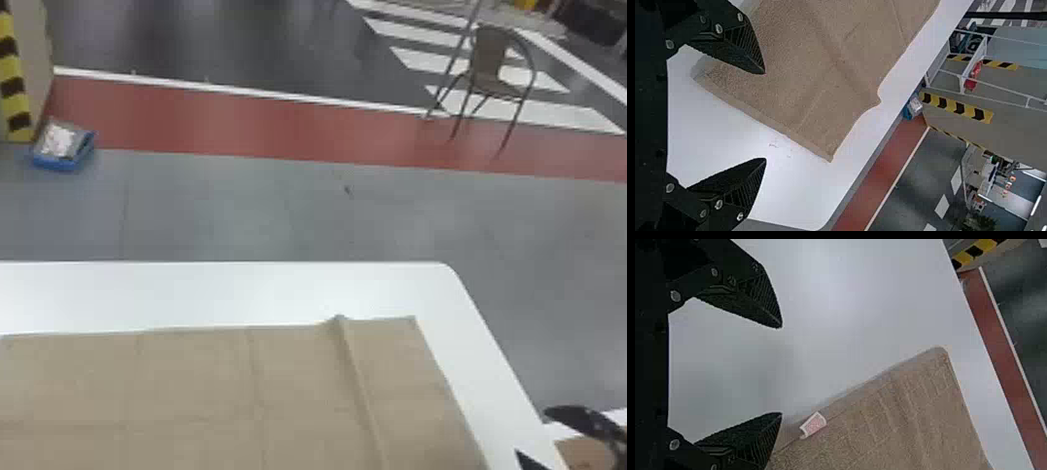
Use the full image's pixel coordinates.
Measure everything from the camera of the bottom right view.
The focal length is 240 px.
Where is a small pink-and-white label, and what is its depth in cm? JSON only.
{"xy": [814, 424], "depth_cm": 23.9}
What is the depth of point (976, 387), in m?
0.470
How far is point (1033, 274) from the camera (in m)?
4.196
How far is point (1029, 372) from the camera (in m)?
2.952
